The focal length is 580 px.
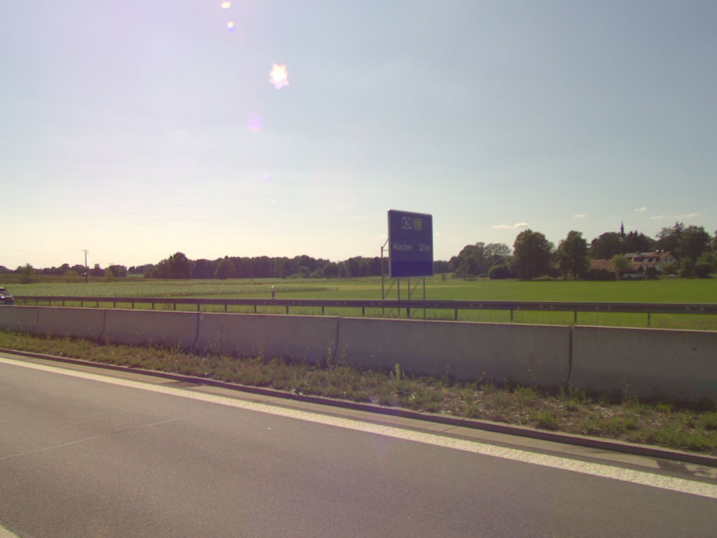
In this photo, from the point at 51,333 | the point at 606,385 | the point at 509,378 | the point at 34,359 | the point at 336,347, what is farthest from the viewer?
the point at 51,333

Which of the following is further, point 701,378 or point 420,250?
point 420,250

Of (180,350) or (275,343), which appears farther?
(180,350)

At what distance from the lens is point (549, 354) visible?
7.41 metres

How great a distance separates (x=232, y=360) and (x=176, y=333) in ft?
6.54

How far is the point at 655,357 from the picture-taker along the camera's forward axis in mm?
6797

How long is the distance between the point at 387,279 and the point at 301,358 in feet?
45.6

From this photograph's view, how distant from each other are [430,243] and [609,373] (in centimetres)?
1941

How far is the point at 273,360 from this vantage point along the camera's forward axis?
31.4 feet

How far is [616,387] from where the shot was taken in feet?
22.6

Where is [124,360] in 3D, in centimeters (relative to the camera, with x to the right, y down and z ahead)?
(-458, 172, 1080)

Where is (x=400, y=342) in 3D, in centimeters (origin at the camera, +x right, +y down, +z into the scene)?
(60, 105, 858)

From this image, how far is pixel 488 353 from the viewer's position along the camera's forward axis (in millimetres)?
7857

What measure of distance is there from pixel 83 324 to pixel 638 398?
1210 cm

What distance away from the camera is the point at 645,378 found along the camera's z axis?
267 inches

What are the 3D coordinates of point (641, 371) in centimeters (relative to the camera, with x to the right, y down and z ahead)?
(311, 110, 682)

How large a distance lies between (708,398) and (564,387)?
1.37 metres

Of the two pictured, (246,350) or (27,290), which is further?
(27,290)

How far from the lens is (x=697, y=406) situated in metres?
6.34

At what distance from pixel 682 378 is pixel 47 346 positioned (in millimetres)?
12530

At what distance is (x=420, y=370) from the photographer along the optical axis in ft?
26.9

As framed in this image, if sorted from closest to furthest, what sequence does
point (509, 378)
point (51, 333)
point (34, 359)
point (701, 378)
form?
point (701, 378), point (509, 378), point (34, 359), point (51, 333)

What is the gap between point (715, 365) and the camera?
6.47m
